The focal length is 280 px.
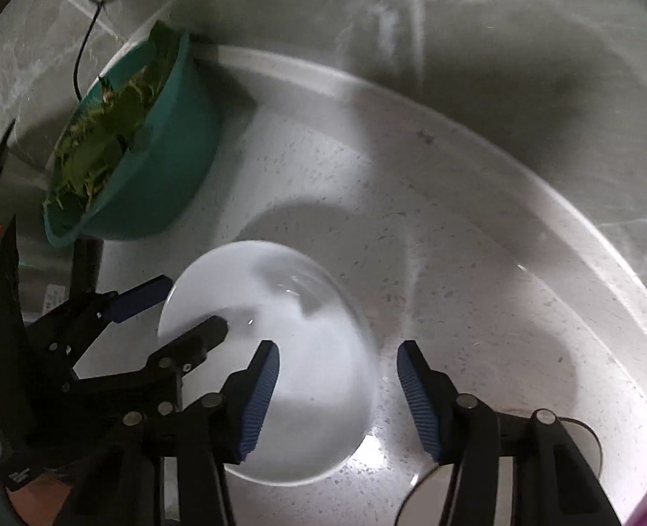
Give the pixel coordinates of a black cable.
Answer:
(80, 53)

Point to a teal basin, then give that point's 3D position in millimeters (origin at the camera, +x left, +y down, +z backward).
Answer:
(164, 176), at (102, -56, -155)

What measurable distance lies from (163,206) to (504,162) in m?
0.204

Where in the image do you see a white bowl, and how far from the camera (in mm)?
(298, 361), 149 mm

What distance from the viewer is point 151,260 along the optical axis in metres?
0.203

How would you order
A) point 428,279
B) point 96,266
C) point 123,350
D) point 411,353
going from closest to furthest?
1. point 411,353
2. point 428,279
3. point 123,350
4. point 96,266

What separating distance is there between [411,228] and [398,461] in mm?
137

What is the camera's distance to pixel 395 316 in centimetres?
14.7

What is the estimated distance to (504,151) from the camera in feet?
0.298

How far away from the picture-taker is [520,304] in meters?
0.128

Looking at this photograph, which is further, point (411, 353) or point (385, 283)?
point (385, 283)

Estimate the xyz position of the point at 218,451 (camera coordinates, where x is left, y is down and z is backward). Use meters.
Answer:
(0.029, 0.051, -0.060)

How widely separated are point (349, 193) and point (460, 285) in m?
0.083

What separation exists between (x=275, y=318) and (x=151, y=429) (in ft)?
0.317

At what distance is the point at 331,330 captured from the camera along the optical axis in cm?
14.4

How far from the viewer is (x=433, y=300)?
14.3 cm

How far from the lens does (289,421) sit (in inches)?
5.39

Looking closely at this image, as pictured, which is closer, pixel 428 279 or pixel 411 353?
pixel 411 353

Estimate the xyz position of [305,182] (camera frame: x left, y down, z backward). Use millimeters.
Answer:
(12, -51, -174)

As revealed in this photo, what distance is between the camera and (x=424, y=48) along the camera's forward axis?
0.074 meters
